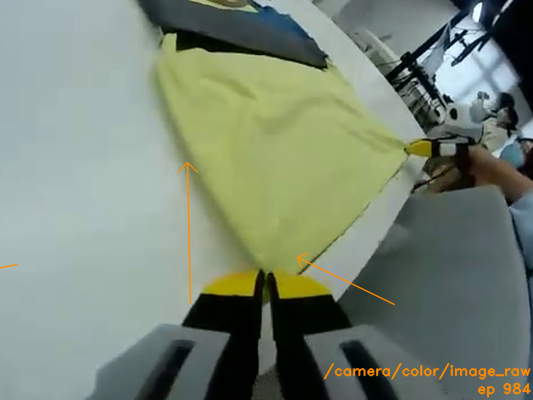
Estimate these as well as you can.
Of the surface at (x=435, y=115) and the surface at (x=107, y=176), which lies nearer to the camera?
The surface at (x=107, y=176).
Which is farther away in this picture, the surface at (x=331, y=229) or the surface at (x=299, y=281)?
The surface at (x=331, y=229).
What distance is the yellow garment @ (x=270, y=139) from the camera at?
Approximately 21.1 cm.
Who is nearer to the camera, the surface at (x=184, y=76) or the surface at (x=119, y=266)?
The surface at (x=119, y=266).
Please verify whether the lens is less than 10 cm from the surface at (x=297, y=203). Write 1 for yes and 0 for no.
0
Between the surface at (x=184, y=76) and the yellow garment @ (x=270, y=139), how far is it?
Approximately 9.8 cm.
